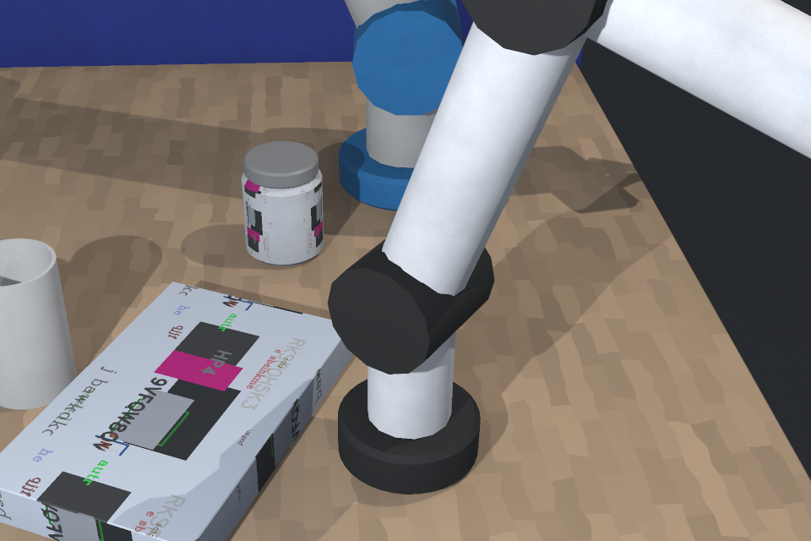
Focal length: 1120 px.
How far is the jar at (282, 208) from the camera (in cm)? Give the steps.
Physical size ≈ 11.0 cm
Edges: (281, 141), (284, 265)
Size in the image = √((284 - 281)² + (265 - 141)²) = 124 px
Depth = focal length · physical size / size in the image = 1120 · 11.0 / 124 = 99.4 cm
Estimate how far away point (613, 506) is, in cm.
75.4
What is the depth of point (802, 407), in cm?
227.0
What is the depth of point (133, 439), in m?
0.751
